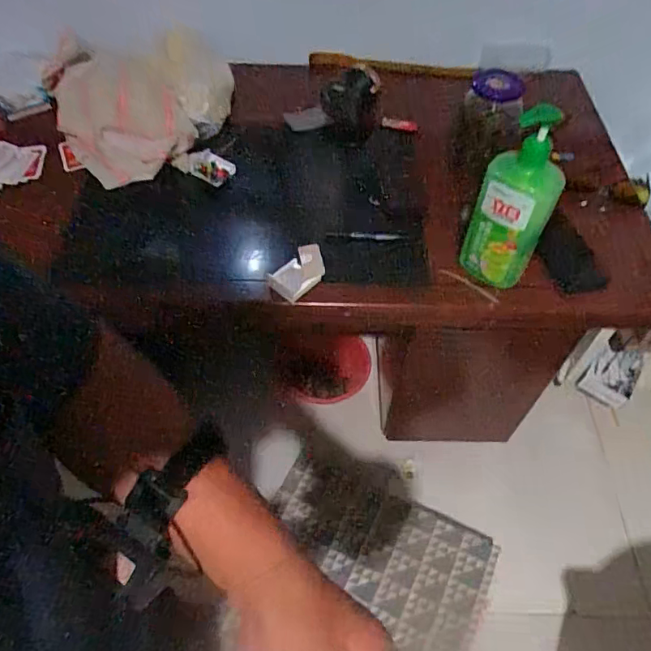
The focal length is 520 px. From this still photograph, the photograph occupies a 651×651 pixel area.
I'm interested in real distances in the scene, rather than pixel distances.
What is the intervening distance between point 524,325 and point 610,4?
0.64 metres

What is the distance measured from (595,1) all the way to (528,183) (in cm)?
63.2

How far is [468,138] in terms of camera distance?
94.6 centimetres

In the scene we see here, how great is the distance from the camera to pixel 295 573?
348 mm

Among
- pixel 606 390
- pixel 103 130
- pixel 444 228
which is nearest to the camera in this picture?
pixel 103 130

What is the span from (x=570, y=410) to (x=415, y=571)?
80.2cm

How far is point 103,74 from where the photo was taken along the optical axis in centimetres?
102.8

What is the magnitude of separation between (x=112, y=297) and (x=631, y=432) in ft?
4.84

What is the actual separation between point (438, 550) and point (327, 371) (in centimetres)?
50.0

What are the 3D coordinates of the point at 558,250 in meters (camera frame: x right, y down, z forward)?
(0.430, -0.137, 0.956)

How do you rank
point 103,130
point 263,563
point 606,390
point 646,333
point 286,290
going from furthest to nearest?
point 606,390, point 646,333, point 103,130, point 286,290, point 263,563

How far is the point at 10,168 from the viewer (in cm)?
94.9

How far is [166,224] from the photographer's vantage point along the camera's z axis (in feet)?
3.09

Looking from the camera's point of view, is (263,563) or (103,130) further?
(103,130)

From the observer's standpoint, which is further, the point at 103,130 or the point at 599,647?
the point at 599,647

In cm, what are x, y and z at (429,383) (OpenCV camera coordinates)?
(25.0, 13.9, 125.3)

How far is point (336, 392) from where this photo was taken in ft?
4.57

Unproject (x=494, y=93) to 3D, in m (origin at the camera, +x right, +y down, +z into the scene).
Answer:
(0.270, -0.370, 0.829)

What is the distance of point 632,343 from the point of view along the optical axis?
124.6 cm

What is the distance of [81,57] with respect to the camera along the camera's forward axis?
1034 mm

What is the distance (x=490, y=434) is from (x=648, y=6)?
94.6cm

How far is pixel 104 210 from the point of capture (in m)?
0.94

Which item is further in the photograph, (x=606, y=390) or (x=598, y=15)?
(x=606, y=390)
